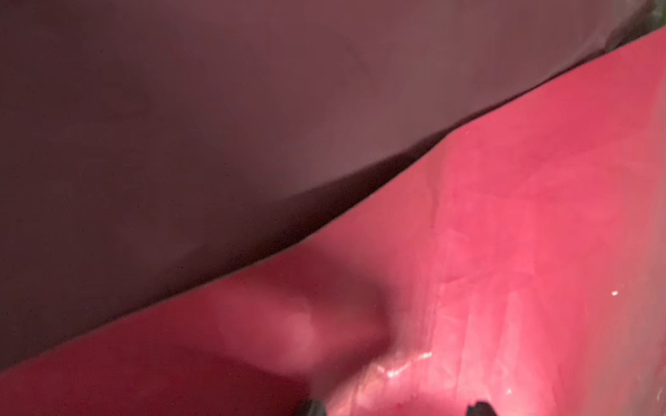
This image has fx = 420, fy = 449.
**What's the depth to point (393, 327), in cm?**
10.4cm

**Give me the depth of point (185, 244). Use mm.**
81mm

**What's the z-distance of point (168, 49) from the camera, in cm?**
7.4cm

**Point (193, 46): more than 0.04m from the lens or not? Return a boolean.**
true

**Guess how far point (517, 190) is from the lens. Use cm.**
11.4cm

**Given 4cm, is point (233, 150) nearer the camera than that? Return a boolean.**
false

